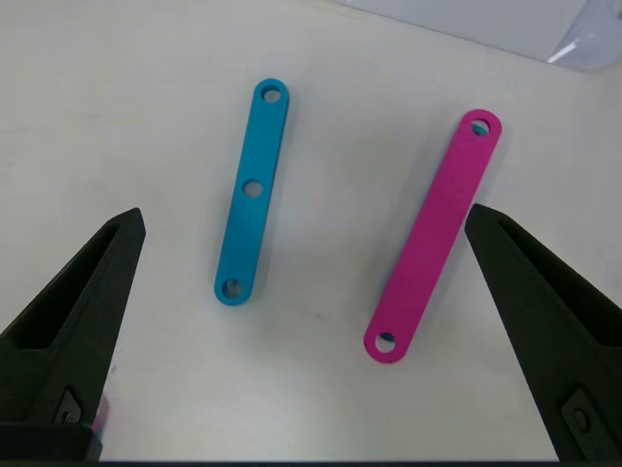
### Need depth of the short blue strip from the camera. (Unit: centimetres)
Write missing for anything that's not in the picture.
21.3

### For this image, is the spot at pixel 431,74 less than 16cm away from the camera? (Y/N)
N.

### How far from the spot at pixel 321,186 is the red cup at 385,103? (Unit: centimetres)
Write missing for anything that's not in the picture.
missing

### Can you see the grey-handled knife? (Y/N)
N.

